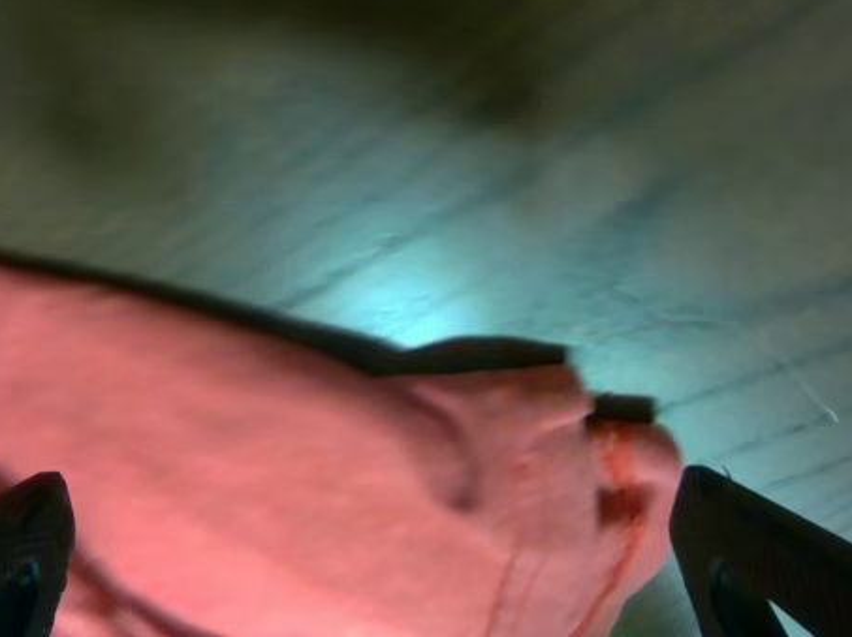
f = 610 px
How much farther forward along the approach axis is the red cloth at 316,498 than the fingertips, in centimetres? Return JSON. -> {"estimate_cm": 5.7}
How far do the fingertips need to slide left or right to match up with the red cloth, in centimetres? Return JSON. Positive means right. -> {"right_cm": -1.4}
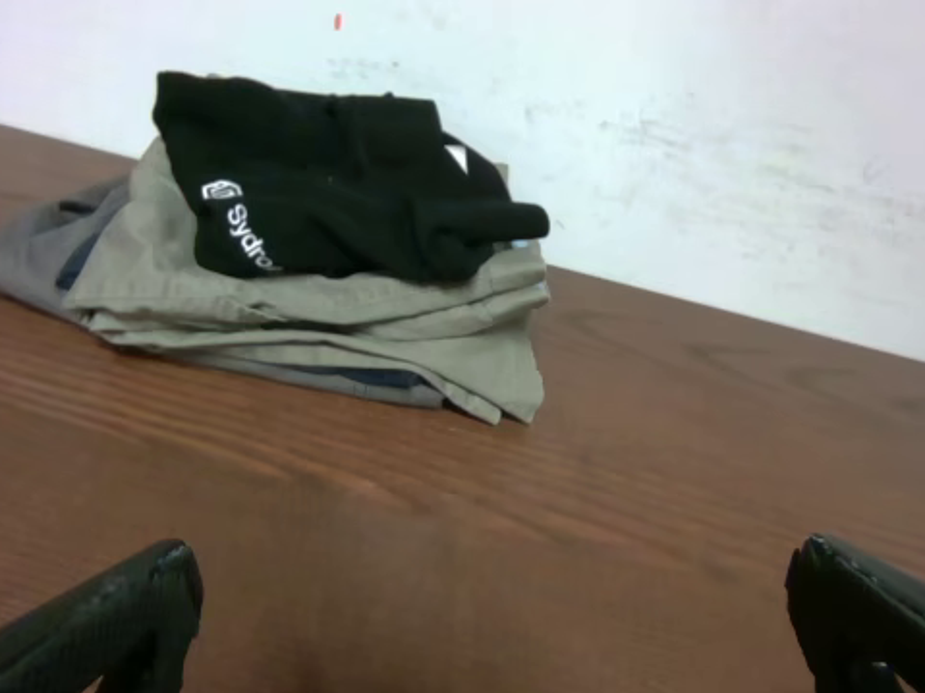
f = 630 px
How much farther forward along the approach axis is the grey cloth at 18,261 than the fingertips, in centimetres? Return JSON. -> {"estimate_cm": 28.3}
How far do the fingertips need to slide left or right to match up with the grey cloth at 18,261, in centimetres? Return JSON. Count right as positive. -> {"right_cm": -28.5}
